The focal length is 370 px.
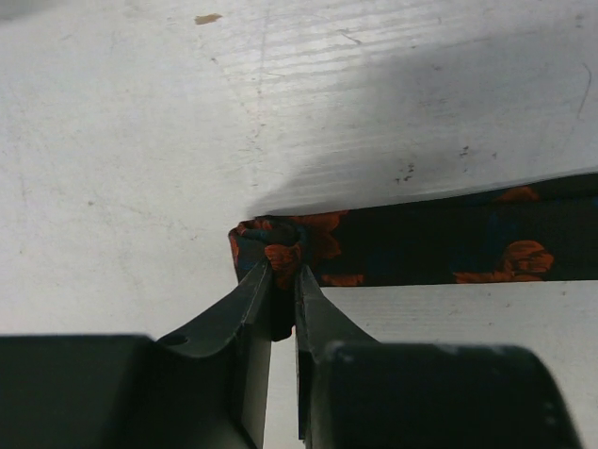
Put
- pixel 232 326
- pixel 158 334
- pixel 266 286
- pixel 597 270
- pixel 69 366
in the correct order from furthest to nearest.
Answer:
pixel 158 334 → pixel 597 270 → pixel 266 286 → pixel 232 326 → pixel 69 366

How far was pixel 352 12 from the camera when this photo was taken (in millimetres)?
151

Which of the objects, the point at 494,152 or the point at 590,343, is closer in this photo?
the point at 494,152

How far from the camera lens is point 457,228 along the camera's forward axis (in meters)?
0.164

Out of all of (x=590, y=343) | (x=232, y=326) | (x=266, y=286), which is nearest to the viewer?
(x=232, y=326)

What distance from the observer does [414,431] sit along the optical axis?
0.094ft

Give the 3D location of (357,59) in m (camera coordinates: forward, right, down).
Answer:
(0.157, 0.025, -0.069)

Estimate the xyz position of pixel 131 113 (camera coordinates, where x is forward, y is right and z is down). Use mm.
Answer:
(189, -86, -57)

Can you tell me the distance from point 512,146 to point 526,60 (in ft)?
0.108

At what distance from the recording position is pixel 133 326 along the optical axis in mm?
244

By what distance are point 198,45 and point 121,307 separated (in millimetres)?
169

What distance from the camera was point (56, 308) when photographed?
25.5 cm

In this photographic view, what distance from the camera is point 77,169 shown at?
8.22 inches

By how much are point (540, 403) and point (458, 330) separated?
0.583 ft

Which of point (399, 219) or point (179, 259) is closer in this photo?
point (399, 219)

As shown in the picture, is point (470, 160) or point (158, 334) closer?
point (470, 160)

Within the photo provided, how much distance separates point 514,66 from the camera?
145 mm

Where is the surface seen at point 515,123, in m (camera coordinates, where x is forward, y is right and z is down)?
(0.151, 0.089, -0.042)

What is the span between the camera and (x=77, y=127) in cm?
19.9

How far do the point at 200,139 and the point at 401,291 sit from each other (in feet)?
0.420

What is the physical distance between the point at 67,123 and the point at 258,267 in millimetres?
147

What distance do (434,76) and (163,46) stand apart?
0.405 ft

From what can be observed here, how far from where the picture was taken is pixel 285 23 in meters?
0.158
